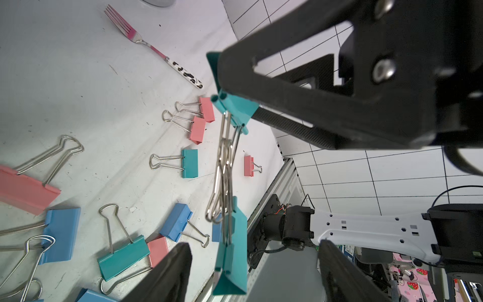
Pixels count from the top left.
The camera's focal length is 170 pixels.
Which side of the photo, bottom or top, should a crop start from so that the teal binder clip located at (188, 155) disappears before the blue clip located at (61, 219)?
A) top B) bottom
A
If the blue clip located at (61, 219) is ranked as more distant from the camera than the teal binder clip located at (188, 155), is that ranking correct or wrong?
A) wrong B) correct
A
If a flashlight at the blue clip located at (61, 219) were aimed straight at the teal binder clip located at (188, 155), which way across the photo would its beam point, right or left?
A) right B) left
A
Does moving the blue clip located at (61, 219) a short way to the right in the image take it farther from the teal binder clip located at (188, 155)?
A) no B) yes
A
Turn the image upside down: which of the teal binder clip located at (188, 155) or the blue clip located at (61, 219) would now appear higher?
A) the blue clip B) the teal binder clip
A
